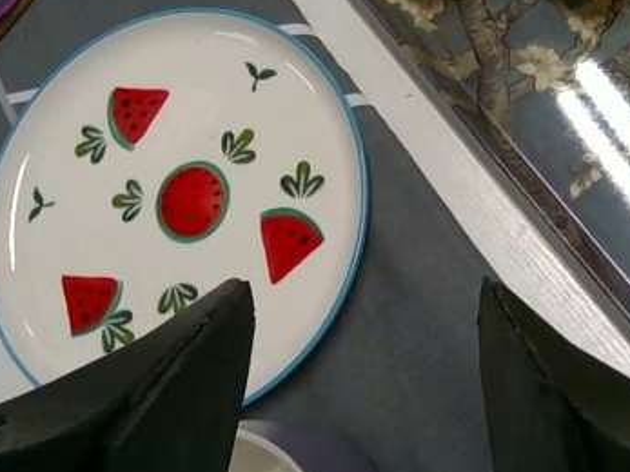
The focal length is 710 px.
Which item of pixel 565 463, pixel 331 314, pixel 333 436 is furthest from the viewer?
pixel 331 314

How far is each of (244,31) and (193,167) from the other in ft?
0.238

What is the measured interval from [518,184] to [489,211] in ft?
0.058

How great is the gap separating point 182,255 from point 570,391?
28.5cm

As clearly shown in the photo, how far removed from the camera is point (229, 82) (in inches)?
14.31

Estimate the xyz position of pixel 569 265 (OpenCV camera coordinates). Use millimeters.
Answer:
(109, 13, 296)

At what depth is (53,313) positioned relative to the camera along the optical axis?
0.371m

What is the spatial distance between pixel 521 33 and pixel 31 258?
270mm

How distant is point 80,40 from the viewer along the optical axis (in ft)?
1.337

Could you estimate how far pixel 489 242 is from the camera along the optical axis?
1.018 ft

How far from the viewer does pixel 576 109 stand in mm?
305

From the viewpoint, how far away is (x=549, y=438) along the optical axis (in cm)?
8.6

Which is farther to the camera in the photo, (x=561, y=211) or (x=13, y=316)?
(x=13, y=316)

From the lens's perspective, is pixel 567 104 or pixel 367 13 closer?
pixel 567 104

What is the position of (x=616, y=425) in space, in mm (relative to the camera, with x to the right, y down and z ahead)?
(32, 20, 74)

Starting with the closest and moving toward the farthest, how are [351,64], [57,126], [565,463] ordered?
[565,463] < [351,64] < [57,126]

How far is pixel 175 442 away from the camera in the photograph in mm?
101

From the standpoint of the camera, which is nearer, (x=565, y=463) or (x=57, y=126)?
(x=565, y=463)

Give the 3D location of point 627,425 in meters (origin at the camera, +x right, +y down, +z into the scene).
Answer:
(0.034, 0.021, 0.074)

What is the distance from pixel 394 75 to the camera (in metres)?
0.342

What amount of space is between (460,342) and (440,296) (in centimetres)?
2.1

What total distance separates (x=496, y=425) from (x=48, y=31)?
375 millimetres

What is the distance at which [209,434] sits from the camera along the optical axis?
0.388 ft
